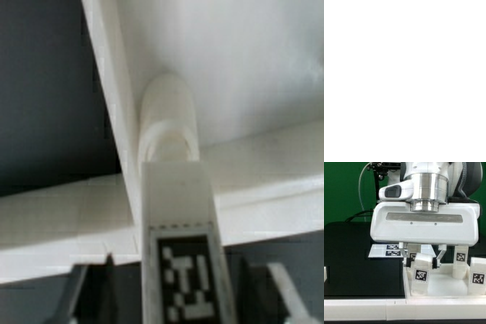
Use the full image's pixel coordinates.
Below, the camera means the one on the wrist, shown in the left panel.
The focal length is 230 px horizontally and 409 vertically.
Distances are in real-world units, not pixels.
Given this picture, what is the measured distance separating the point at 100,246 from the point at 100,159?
0.110 ft

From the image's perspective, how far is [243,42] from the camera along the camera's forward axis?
0.12 meters

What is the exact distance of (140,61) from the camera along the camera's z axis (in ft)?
0.42

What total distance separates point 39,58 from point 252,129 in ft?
0.42

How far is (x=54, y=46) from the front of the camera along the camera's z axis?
12.7 cm

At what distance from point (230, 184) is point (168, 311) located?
81 mm

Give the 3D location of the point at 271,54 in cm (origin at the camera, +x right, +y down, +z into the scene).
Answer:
(5.9, -3.3, 12.6)

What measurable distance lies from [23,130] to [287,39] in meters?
0.16

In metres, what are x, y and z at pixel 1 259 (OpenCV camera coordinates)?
(-0.110, 0.038, 0.155)

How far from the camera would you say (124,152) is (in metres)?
0.12

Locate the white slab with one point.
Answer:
[261, 174]

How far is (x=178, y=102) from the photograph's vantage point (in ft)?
0.40

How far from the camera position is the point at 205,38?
122 mm

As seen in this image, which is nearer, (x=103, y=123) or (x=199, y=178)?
(x=199, y=178)

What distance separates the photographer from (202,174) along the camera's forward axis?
0.276 ft

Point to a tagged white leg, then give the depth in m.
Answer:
(177, 202), 0.079 m

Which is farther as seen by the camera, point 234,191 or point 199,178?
point 234,191

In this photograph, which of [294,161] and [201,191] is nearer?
[201,191]

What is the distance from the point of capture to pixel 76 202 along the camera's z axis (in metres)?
0.16
